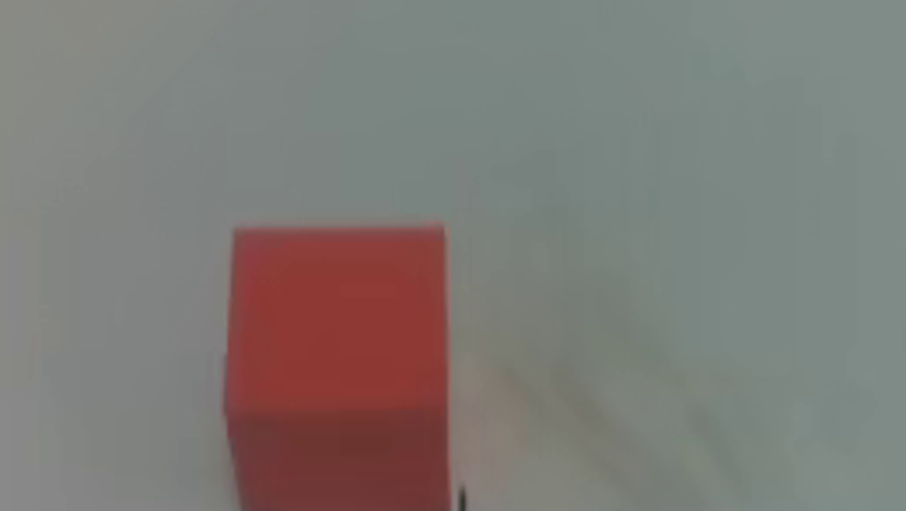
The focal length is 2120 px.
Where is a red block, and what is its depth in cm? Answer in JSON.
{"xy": [337, 341], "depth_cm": 38.8}
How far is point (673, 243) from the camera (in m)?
0.457
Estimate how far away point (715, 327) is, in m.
0.445
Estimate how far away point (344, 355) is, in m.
0.386
